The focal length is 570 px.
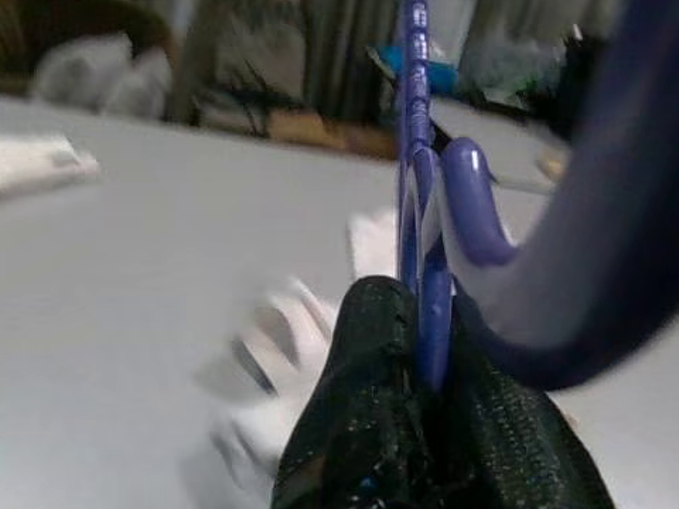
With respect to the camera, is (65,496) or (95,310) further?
(95,310)

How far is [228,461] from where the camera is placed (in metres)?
0.28

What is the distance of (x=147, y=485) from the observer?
0.26 m

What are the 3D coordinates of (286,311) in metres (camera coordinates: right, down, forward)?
(-0.032, 0.035, 0.349)

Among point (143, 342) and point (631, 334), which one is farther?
point (143, 342)

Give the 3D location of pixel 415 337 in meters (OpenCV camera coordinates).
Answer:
(0.010, 0.011, 0.076)

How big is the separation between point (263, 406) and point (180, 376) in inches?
2.91

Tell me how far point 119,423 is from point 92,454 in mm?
22

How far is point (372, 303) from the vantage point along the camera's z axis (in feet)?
0.28

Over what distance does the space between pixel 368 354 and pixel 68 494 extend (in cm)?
23.4

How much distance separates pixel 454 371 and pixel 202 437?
0.824ft

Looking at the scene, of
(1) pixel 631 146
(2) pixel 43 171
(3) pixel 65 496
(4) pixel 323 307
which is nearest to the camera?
(1) pixel 631 146

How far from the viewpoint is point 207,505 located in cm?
25.8

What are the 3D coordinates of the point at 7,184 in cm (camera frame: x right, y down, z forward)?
(-28.1, -5.9, 50.0)

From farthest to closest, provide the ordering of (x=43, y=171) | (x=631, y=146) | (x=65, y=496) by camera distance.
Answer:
1. (x=43, y=171)
2. (x=65, y=496)
3. (x=631, y=146)

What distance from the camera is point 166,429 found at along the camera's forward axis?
294 millimetres

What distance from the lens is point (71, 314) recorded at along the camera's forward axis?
36.8cm

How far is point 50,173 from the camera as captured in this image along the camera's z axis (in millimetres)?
534

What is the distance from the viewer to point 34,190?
52.6 cm

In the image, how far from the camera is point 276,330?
35.1 centimetres

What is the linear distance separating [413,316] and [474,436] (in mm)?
22

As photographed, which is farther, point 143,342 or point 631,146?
point 143,342
